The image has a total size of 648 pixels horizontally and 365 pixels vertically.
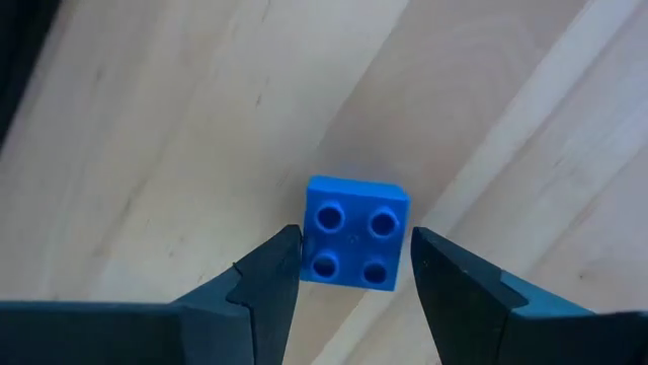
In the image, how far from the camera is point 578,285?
0.123m

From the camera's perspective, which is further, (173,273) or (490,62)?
(173,273)

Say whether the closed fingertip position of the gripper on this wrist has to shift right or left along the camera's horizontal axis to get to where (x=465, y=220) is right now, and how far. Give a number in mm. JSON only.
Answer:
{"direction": "right", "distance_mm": 41}

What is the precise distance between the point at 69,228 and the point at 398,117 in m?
0.138

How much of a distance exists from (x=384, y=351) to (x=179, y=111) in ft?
0.407

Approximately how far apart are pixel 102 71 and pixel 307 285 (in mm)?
111

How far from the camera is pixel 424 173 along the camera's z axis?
0.389 ft

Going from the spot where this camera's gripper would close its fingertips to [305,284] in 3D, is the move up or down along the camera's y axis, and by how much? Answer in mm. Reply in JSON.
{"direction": "down", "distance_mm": 20}

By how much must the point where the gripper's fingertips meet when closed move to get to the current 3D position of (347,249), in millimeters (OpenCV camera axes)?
(-4, 1, -8)

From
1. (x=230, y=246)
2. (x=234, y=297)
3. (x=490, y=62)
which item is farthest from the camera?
(x=230, y=246)

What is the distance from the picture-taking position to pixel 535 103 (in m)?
0.111

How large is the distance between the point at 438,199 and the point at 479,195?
0.015m

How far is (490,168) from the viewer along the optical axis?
11.7cm

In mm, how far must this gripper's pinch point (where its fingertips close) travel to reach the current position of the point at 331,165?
30

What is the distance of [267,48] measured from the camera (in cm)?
11.3

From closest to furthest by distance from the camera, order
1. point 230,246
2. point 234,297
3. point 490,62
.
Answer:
point 234,297, point 490,62, point 230,246

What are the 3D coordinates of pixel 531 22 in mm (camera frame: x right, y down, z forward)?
(67, -53, 106)

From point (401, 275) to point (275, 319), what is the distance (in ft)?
0.229

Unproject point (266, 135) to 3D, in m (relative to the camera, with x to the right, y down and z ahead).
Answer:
(-0.022, -0.018, 0.120)

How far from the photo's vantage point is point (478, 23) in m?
0.107

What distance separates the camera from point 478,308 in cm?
6.6

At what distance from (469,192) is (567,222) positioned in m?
0.038

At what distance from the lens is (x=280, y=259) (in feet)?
0.261

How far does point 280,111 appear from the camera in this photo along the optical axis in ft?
0.386

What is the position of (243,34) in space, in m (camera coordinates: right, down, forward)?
(-0.029, -0.052, 0.113)

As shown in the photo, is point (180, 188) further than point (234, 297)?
Yes
